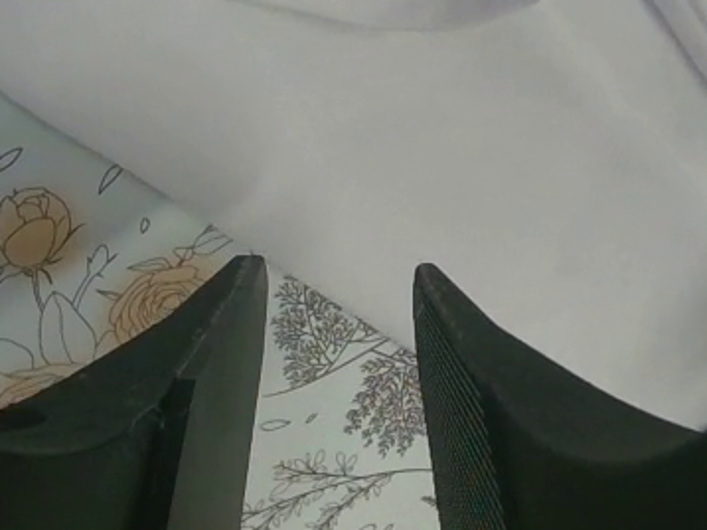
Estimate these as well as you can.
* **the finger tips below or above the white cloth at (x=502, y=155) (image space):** Below.
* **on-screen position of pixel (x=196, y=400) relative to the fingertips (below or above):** Below.
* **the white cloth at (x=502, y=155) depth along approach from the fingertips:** 67 mm.
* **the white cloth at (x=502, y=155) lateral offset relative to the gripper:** 48 mm to the right.
